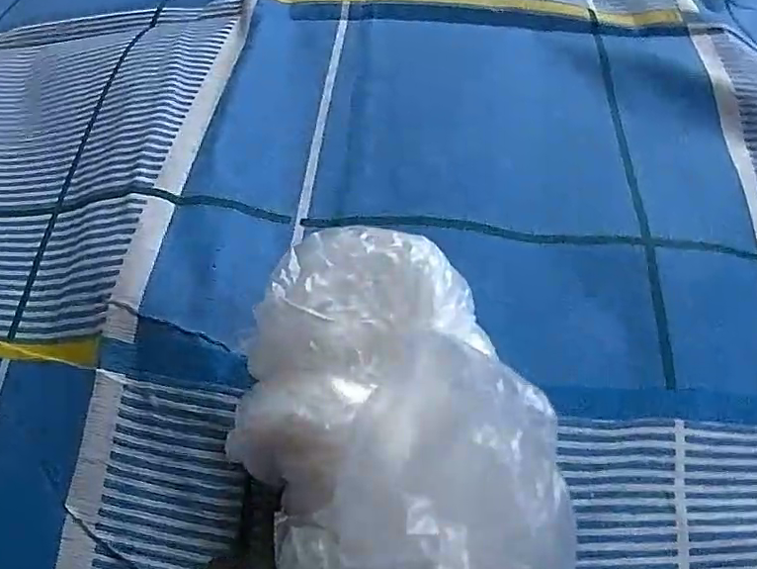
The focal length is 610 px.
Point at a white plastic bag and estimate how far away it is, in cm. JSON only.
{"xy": [399, 485], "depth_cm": 8.0}
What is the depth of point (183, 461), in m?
0.123
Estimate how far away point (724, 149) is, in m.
0.165
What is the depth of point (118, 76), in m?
0.187
